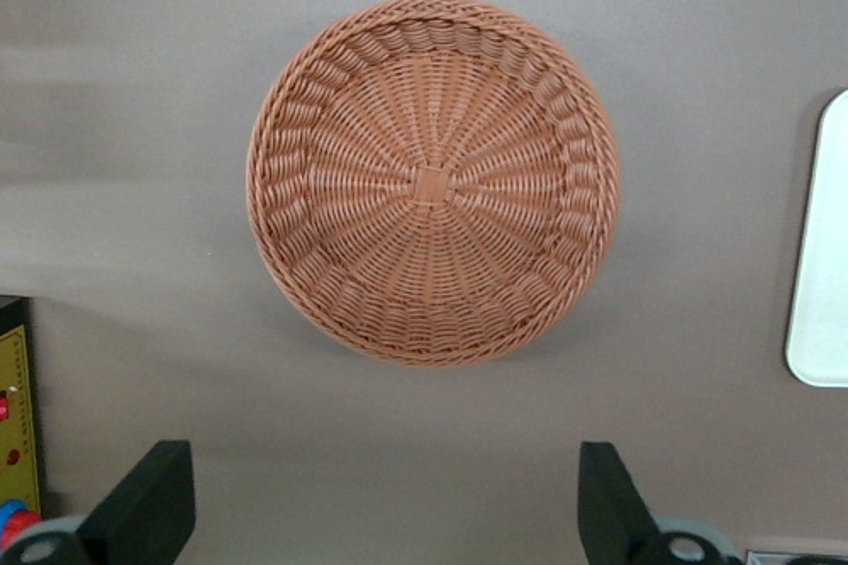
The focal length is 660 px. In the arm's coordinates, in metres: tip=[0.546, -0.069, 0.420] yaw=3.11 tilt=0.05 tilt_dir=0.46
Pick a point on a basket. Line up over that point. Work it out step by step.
Basket: at (433, 177)
Where the gripper would land: (444, 212)
Error right in the image ≈ -0.009 m
Error up in the image ≈ 0.030 m
Image right, in the arm's axes = (cos(yaw), sin(yaw)) = (cos(3.11), sin(3.11)) = (-1.000, 0.032)
Image up, in the arm's axes = (-sin(yaw), cos(yaw)) = (-0.032, -1.000)
Move = error right · image right + error up · image up = -0.009 · (-1.000, 0.032) + 0.030 · (-0.032, -1.000) = (0.008, -0.030) m
Goal = tip + move = (0.546, -0.069) + (0.008, -0.030) = (0.554, -0.099) m
Length of the move = √(0.008² + (-0.030)²) = 0.031 m
Lined up before the move (within 0.02 m)? 0.031 ≥ 0.02, so no
